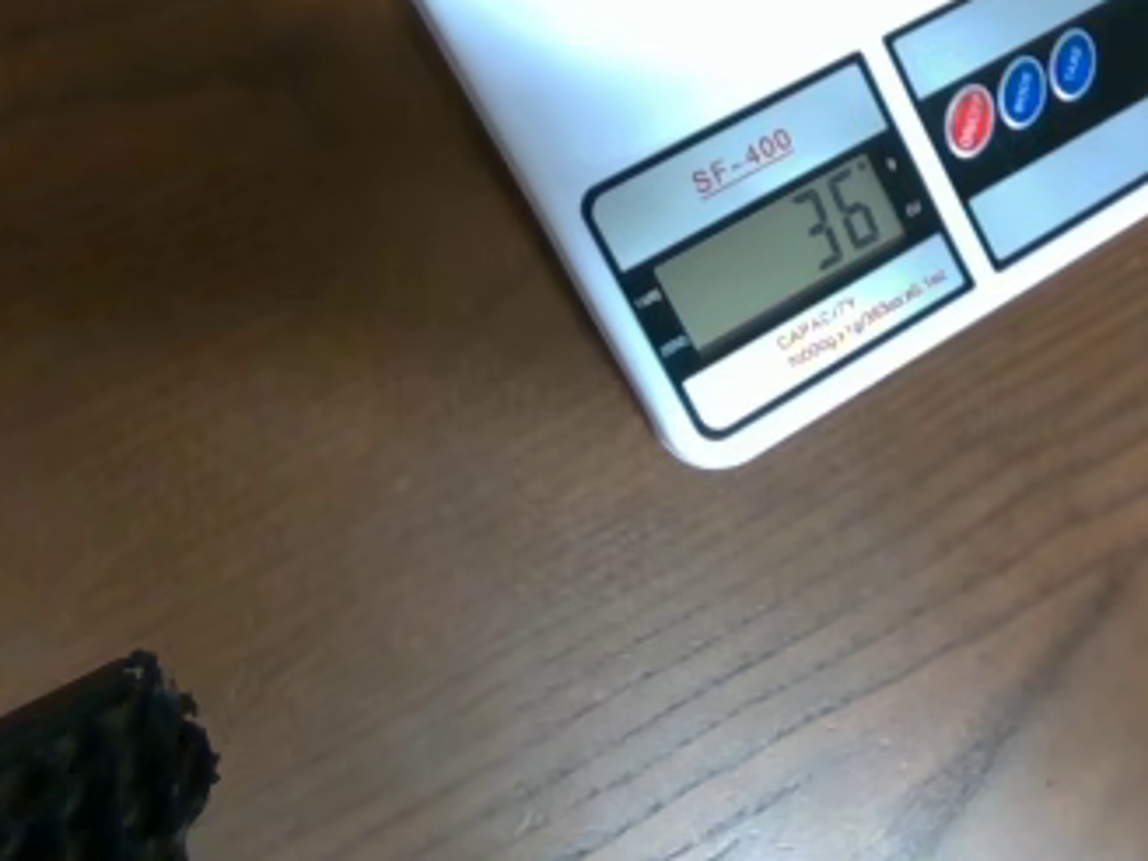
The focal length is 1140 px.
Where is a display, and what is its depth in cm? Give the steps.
Position in the image: (827, 229)
Edges: (676, 308), (886, 195)
Span in the image = √((886 - 676)² + (308 - 195)²) = 238 px
Actual span ≈ 5.0 cm
Distance = focal length · actual span / span in the image = 1140 · 5.0 / 238 = 23.9 cm
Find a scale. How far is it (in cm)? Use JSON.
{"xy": [834, 124], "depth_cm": 23.2}
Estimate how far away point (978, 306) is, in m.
0.24
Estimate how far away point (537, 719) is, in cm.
22.3
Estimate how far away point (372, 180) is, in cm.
22.8
